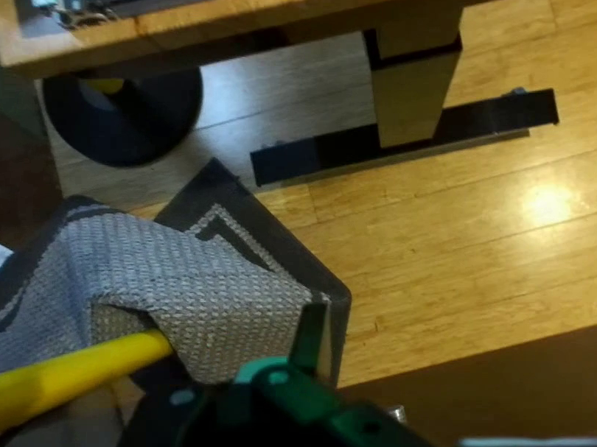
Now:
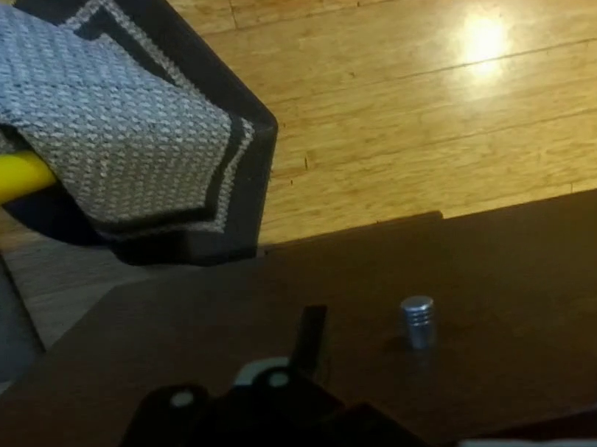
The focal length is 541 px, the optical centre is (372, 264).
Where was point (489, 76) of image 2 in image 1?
[533, 244]
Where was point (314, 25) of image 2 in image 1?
[379, 214]
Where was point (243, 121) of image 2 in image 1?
[322, 294]
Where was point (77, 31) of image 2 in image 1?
[197, 234]
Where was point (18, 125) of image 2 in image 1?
[150, 310]
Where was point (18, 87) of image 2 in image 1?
[153, 281]
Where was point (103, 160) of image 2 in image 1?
[210, 334]
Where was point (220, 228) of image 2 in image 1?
hidden
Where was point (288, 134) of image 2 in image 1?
[360, 303]
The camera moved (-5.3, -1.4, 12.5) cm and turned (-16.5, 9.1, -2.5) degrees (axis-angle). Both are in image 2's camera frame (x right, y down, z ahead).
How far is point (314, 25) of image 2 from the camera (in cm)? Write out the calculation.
Match in image 1: (379, 214)
Lens distortion: small
Corrected for the turn = (379, 214) rotated by (16.5, -9.1, 2.5) degrees = (295, 44)
Parallax in x = 295 − 314 = -19 px
Pixels from centre = 295 − 372 = -77 px
Depth = (focal length × move right − pixels from centre × move ahead) / parallax = (541 × (-5.3) − (-77) × 12.5) / (-19) = (-2867.3 − (-962.5)) / (-19) = -1904.8 / (-19) = 100.3 cm
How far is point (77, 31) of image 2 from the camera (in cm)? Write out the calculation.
Match in image 1: (197, 234)
Lens distortion: small
Corrected for the turn = (197, 234) rotated by (16.5, -9.1, 2.5) degrees = (86, 51)
Parallax in y = 51 − 31 = 20 px
Pixels from centre = 51 − 264 = -213 px
Depth = (focal length × move down − pixels from centre × move ahead) / parallax = (541 × (-1.4) − (-213) × 12.5) / 20 = (-757.4 − (-2662.5)) / 20 = 1905.1 / 20 = 95.3 cm
